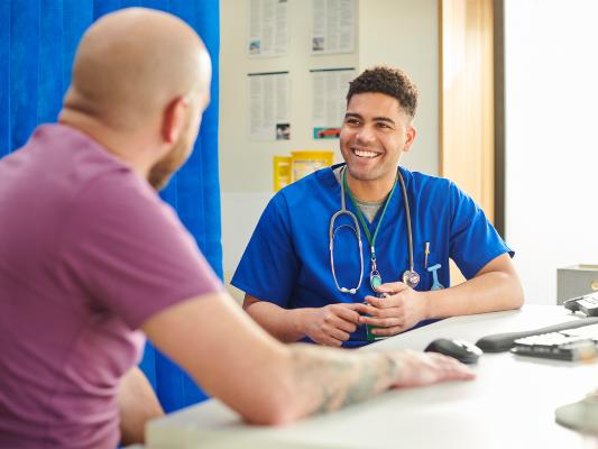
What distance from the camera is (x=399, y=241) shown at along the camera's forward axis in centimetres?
205

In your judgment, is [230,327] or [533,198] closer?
[230,327]

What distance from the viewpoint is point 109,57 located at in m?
0.90

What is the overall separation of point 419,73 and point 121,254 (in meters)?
2.73

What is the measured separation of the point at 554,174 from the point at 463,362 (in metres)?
2.80

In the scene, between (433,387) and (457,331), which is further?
(457,331)

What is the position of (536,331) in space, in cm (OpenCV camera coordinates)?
(44, 20, 147)

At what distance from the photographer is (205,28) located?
7.40ft

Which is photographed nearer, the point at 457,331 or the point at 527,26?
the point at 457,331

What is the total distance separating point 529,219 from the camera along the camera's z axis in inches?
152

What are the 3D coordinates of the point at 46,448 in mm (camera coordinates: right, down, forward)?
(-271, 241, 854)

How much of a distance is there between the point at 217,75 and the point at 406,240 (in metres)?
0.77

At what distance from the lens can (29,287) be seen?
819 mm

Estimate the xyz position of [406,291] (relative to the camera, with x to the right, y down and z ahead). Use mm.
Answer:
(241, 149, 1774)

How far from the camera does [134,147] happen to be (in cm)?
92

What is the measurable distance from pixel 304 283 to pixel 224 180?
1.90 meters

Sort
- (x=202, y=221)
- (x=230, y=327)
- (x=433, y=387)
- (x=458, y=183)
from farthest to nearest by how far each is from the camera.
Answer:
1. (x=458, y=183)
2. (x=202, y=221)
3. (x=433, y=387)
4. (x=230, y=327)

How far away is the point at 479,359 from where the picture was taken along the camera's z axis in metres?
1.30

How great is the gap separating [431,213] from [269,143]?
1821 millimetres

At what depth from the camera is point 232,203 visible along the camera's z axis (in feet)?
12.7

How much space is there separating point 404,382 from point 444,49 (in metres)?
2.37

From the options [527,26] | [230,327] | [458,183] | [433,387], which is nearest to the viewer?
[230,327]

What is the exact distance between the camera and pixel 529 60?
390 centimetres
